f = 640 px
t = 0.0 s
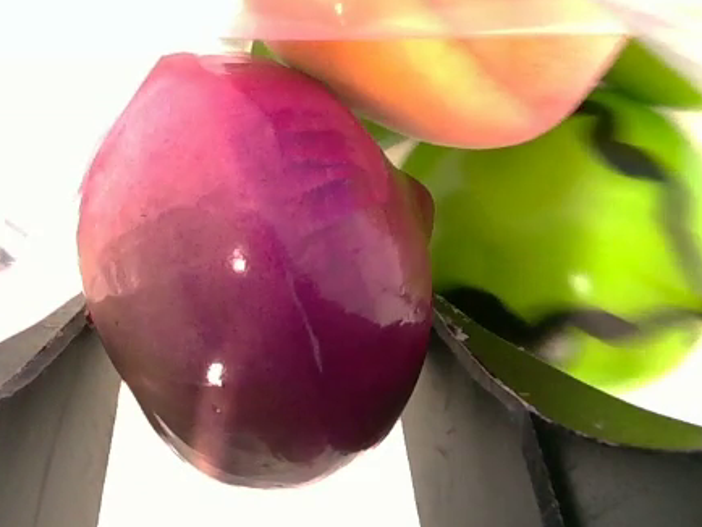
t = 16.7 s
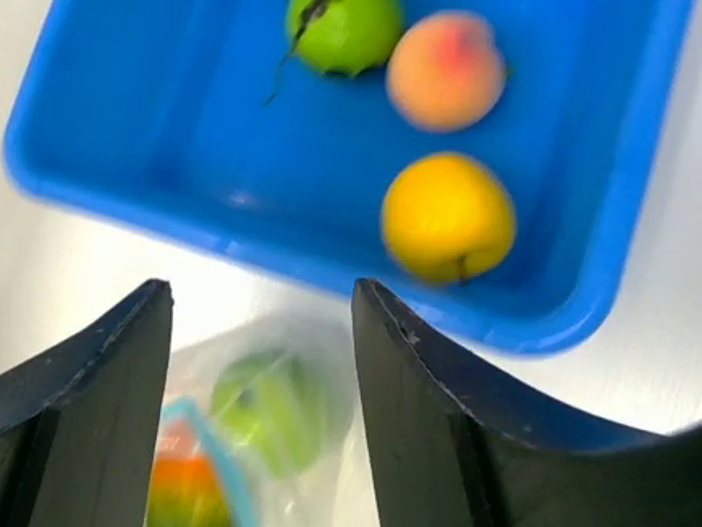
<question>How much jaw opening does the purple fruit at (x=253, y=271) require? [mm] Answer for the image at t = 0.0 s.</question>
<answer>58 mm</answer>
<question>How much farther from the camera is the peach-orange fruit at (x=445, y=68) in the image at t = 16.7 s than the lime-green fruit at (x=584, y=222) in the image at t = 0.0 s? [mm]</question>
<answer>266 mm</answer>
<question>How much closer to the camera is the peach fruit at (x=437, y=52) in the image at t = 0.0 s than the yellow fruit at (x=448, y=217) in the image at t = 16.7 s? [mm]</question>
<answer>248 mm</answer>
